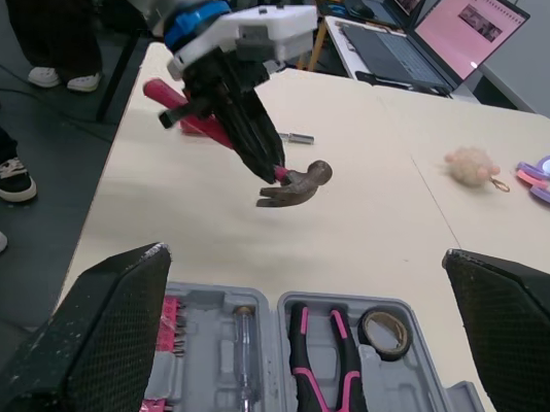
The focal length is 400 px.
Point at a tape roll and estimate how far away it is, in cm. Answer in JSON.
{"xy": [383, 317], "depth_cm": 34.1}
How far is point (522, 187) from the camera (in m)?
0.59
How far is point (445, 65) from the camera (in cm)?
110.9
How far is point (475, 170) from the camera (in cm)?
53.7
